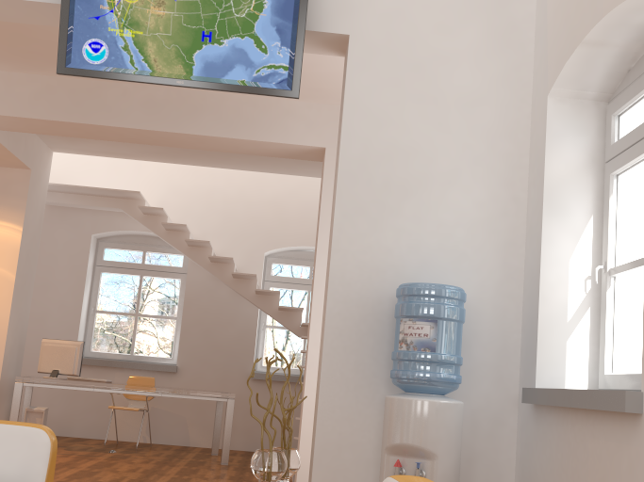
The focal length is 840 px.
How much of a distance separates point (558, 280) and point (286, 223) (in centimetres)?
703

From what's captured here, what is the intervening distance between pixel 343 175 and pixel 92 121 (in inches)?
131

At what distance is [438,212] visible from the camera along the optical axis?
4.84 meters

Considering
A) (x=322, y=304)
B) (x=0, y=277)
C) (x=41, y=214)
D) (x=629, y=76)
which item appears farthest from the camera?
(x=41, y=214)

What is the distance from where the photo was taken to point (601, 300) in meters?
4.45

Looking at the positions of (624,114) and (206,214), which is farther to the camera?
(206,214)

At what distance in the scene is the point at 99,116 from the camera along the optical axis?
734 centimetres

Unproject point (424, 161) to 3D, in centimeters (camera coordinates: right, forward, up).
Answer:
(60, 488, 47)

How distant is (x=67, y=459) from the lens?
26.7 ft

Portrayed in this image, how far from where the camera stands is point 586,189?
4.59 meters

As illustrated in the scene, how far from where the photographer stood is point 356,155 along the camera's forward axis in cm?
487

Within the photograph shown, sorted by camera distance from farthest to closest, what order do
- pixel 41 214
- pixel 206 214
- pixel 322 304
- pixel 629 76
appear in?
pixel 206 214, pixel 41 214, pixel 322 304, pixel 629 76

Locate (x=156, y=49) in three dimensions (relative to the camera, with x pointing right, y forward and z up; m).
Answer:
(-0.95, 4.79, 1.10)

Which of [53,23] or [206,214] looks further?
[206,214]

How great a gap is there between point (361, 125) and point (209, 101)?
2855 mm

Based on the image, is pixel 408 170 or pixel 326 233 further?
pixel 326 233

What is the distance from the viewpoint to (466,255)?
4.80 metres

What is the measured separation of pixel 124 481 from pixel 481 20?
4622mm

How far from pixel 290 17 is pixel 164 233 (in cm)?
609

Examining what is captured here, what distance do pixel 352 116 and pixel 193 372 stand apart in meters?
6.73

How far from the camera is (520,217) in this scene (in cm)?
486

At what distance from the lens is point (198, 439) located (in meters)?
10.8

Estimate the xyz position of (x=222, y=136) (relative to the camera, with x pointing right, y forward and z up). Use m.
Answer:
(-0.87, 7.37, 0.92)
